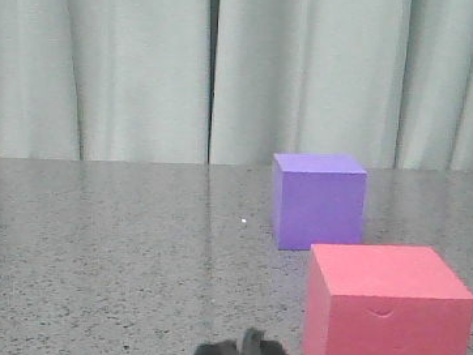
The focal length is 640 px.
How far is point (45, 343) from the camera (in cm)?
32.9
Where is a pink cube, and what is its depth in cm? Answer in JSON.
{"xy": [388, 309], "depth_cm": 25.8}
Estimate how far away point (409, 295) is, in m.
0.257
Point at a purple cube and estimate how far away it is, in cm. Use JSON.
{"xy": [319, 187], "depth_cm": 45.5}
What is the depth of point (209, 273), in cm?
42.4
